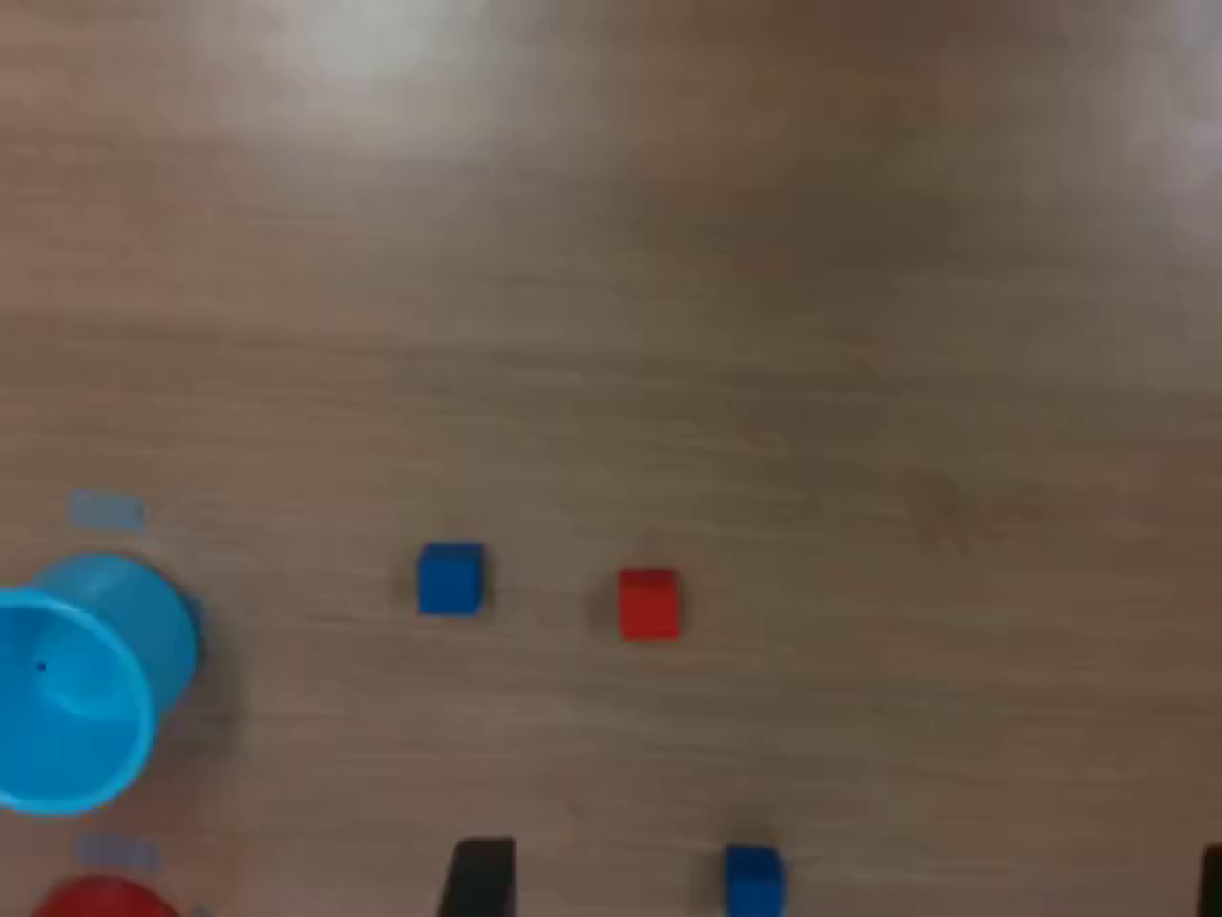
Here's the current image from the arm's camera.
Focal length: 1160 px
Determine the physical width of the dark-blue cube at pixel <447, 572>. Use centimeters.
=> Roughly 2.8 cm.
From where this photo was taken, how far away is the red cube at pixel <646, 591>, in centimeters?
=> Roughly 51.3 cm.
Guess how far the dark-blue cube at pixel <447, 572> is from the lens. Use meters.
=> Roughly 0.509 m.
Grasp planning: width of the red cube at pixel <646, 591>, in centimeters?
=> Roughly 2.6 cm.
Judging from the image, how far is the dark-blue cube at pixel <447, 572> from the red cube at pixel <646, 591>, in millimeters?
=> Roughly 87 mm.
